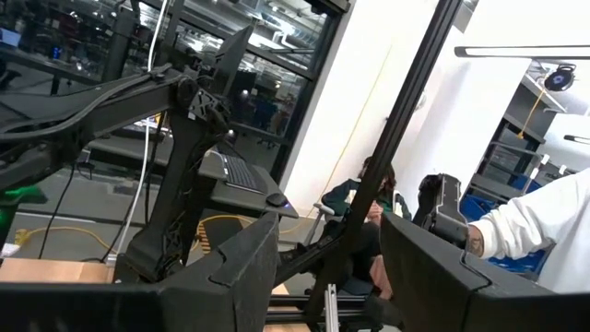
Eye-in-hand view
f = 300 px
(1) Looking at this photo, what's the depth of the surface at (x=136, y=266)? (Unit: feet) Tell me briefly.
Solution: Close to 1.7 ft.
(2) Where along the depth axis is the surface at (x=328, y=42), counting from the camera? (Unit: feet) Tell me briefly.
Solution: 10.0 ft.
(3) depth check: the surface at (x=24, y=140) vs the surface at (x=254, y=71), which is farther
Tell me briefly.
Solution: The surface at (x=254, y=71), I'd say.
(4) If I'm looking through this camera, how far away is the surface at (x=431, y=256)? (Unit: feet) Tell me briefly.
Solution: It's roughly 0.2 ft from the lens.
(5) Along the viewing direction, how far away is the surface at (x=317, y=106)? (Unit: feet) Tell me briefly.
Solution: It's roughly 9.7 ft from the lens.
(6) Guess how far the surface at (x=65, y=15) is from the lens. (Unit: feet) Tell me briefly.
Solution: Its depth is about 8.1 ft.
(7) Find the real distance, not the image one, between the surface at (x=136, y=266) and the surface at (x=24, y=140). (Unit: feet) Tell me briefly.
Solution: About 1.1 ft.
